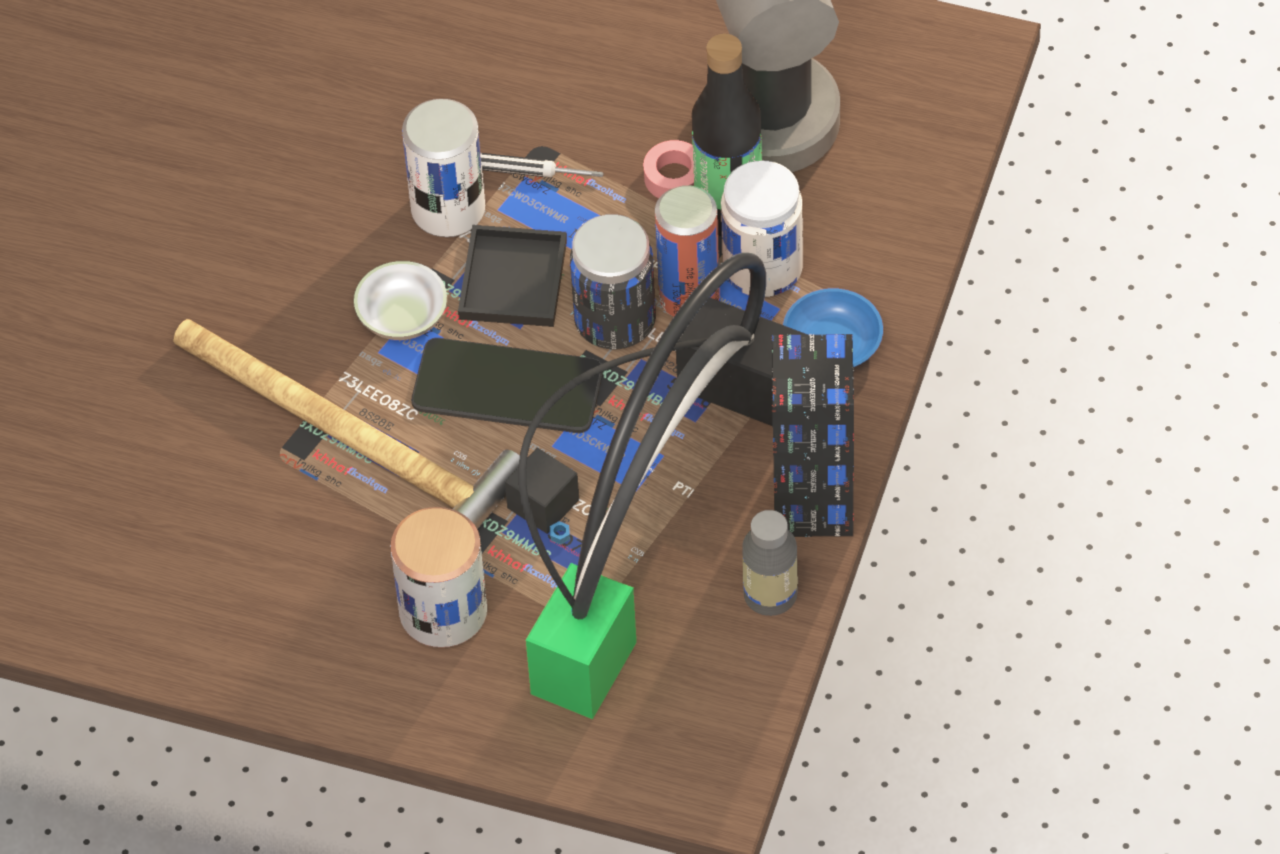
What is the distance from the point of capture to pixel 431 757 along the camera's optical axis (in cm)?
424.0

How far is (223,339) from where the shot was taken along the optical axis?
4.46m

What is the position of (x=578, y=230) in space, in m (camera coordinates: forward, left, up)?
(4.401, 0.053, 0.169)

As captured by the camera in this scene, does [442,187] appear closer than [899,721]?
Yes

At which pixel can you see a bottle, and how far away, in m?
[769, 565], 4.245 m

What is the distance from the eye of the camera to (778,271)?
14.630ft

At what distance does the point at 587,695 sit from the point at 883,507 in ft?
3.19

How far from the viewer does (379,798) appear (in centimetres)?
497.1

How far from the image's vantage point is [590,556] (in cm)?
415.8

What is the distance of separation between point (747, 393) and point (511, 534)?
0.24 meters

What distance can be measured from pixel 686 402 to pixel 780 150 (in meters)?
0.40

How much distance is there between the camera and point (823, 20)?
441.8cm

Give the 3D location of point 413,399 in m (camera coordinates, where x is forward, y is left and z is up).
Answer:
(4.433, 0.196, 0.024)

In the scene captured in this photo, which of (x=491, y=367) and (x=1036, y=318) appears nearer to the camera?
(x=491, y=367)

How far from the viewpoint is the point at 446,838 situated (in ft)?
16.22

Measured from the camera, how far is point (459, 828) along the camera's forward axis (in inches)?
194.84

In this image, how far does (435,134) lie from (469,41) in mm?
235

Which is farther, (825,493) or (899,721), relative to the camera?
(899,721)
